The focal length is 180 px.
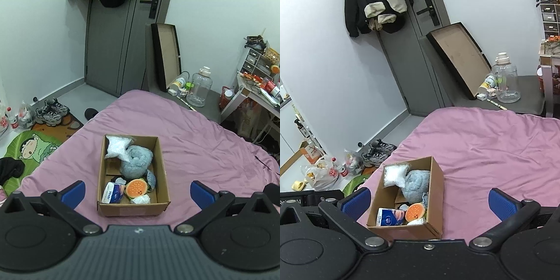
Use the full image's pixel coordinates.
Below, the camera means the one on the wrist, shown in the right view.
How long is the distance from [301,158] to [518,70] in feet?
8.734

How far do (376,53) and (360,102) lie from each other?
488 millimetres

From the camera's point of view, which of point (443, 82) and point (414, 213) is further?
point (443, 82)

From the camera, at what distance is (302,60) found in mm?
1121

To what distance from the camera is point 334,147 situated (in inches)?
58.36

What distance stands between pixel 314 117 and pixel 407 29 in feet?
3.369

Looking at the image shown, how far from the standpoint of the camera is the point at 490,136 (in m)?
0.596

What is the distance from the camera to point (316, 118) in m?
1.324

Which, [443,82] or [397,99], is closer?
[443,82]

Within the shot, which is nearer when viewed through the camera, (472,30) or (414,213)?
(414,213)

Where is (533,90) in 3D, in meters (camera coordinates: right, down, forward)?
(0.570, -0.255, 0.780)

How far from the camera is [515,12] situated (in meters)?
0.735

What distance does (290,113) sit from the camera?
207.2 cm

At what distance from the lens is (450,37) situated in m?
0.926

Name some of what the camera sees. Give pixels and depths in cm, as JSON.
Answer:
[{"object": "blue tissue pack", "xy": [389, 217], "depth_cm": 41.7}, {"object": "cardboard box", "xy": [437, 179], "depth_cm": 46.1}, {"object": "grey-blue plush", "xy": [416, 185], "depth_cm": 45.2}, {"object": "orange burger plush", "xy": [415, 211], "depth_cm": 43.3}]

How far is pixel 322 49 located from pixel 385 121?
93.6 centimetres

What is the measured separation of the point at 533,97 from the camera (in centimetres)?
73.9

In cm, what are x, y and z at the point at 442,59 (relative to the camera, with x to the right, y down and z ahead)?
(10.9, -40.6, 86.7)
